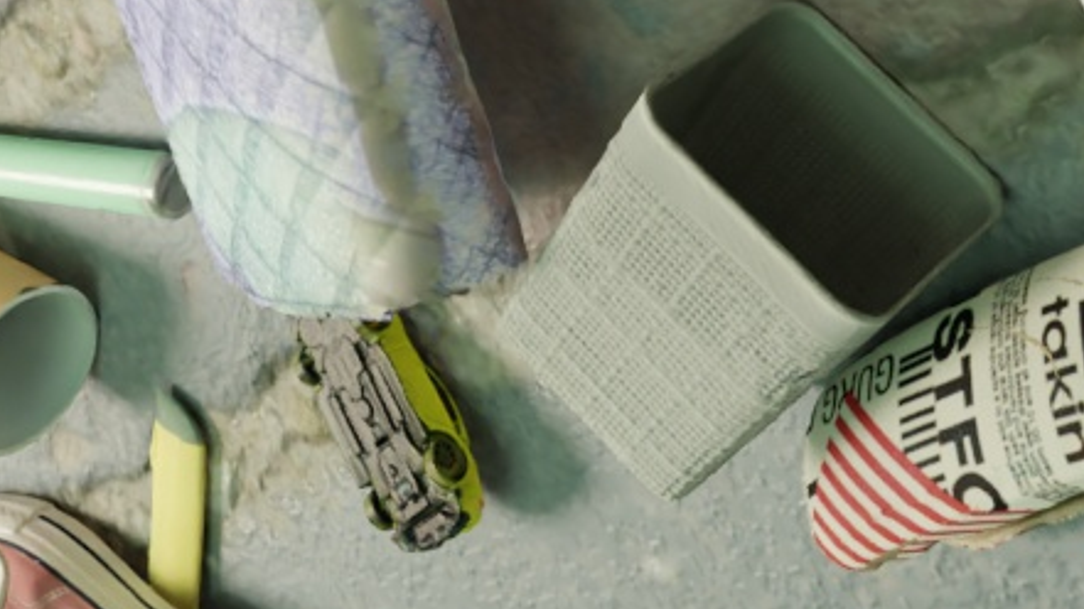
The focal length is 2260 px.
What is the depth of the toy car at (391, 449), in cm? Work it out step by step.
Opposite edges: (335, 320), (441, 547)
Actual size ≈ 9.1 cm
Size in the image = √((441 − 335)² + (547 − 320)²) = 251 px
Distance = focal length × actual size ÷ size in the image = 2260 × 9.1 ÷ 251 = 81.9 cm
